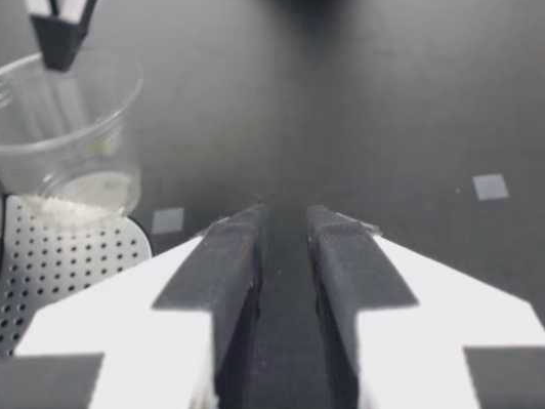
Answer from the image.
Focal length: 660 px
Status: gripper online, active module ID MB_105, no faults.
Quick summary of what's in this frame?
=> A wrist camera view shows two gripper fingers over a dark surface, with a clear plastic cup and a perforated grey piece on the left.
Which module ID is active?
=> MB_105
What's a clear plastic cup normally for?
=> It's normally used to hold drinks or other small contents.
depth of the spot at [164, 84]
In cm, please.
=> 50.8cm
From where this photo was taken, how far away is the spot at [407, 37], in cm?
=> 50.7cm
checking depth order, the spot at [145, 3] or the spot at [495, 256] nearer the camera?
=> The spot at [495, 256]
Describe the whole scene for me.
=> Two black and white gripper fingers reach in from the bottom over a dark, mostly bare surface. On the left, a clear plastic cup is next to a light grey piece dotted with small holes, and a dark-tipped object shows above the cup. A couple of small pale squares are also visible on the surface.
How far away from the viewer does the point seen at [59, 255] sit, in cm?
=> 39.2cm
